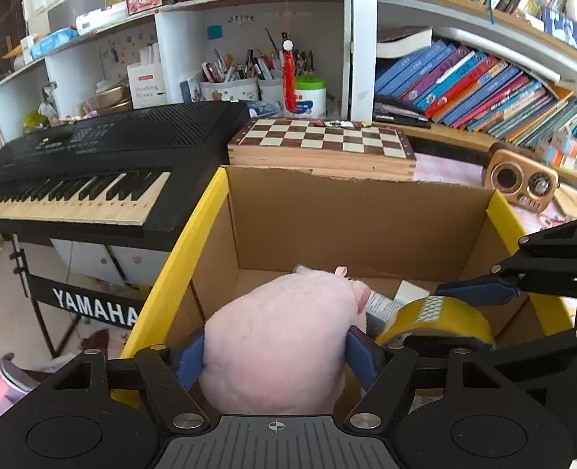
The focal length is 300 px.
Verify: the chessboard at x=318, y=141 has smaller depth from the camera than the cardboard box at x=358, y=222.

no

Give me the range from the camera to the spot at pixel x=307, y=182.

about 9.4 inches

Less than 6.1 inches from the camera: is that where the pink plush pig at x=281, y=336 is?

yes

Distance of the spot at pixel x=408, y=222 from the lens?

about 9.7 inches

